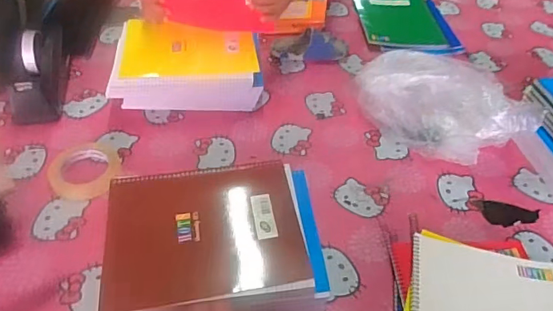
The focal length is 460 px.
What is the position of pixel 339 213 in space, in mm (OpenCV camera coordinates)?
(103, 91, 747)

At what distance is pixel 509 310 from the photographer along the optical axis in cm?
60.5

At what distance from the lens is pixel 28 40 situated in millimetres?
852

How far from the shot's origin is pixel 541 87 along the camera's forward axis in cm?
80.0

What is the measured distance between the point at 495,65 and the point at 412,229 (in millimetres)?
574

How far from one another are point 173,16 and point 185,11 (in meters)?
0.031

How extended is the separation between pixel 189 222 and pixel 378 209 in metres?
0.309

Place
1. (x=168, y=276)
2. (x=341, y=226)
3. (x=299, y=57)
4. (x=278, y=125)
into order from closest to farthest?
(x=168, y=276) < (x=341, y=226) < (x=278, y=125) < (x=299, y=57)

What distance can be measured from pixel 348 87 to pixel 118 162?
19.48 inches

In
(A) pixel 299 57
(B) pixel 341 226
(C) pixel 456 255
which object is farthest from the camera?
(A) pixel 299 57

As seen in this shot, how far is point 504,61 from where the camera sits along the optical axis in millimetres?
1107

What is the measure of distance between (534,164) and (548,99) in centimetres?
12.2

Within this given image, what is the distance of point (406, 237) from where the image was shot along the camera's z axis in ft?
2.307

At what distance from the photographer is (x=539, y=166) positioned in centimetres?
81.5

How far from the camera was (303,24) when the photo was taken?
1.119 metres

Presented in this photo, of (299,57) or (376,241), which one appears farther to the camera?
(299,57)

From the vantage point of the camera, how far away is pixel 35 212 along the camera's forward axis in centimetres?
72.7

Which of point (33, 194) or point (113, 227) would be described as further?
point (33, 194)

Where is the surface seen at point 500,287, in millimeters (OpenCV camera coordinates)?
(304, 177, 630)

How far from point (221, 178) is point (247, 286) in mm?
164

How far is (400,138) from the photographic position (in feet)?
2.835

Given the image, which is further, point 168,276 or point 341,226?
point 341,226

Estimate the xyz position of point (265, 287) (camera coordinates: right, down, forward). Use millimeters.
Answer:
(-12, 162, 590)
